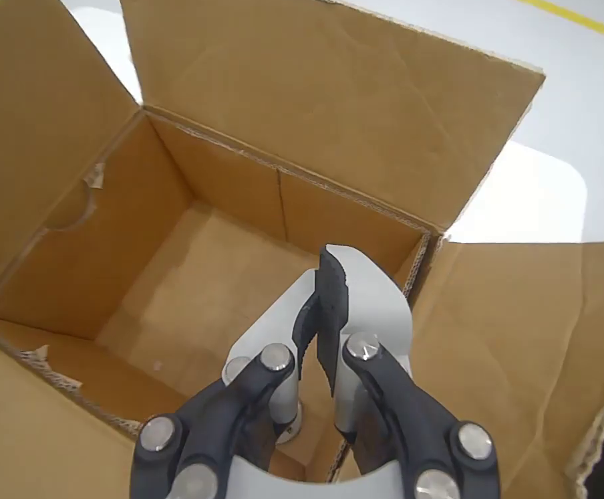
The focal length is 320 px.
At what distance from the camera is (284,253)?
417 mm

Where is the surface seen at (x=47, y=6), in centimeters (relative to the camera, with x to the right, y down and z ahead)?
(-18.3, -17.4, 23.3)

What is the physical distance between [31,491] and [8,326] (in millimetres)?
136

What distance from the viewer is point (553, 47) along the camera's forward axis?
4.904 feet

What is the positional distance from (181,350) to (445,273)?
0.304 meters

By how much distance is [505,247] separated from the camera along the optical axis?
0.700 ft

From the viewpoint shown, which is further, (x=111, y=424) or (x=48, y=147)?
(x=48, y=147)

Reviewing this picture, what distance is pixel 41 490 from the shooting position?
18.3 cm

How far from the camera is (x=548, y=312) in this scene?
170mm

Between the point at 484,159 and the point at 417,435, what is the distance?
0.646ft

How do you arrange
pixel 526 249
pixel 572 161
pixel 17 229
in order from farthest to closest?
pixel 572 161
pixel 17 229
pixel 526 249

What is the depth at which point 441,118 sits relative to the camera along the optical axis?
20.4 centimetres

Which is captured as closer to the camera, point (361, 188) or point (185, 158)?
point (361, 188)

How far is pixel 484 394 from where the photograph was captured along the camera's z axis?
17.1cm

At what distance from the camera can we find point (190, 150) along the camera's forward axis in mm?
334

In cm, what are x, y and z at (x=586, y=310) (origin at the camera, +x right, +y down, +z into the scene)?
(15.1, 3.2, 15.6)

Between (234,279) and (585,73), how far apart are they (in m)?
1.976

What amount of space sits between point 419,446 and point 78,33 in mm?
344

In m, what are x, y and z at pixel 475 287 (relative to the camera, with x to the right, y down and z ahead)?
(0.117, 0.026, 0.211)

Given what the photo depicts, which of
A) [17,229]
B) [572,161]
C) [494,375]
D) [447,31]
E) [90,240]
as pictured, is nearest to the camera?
[494,375]

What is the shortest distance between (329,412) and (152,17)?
39.2 centimetres

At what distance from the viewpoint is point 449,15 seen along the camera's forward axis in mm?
1562
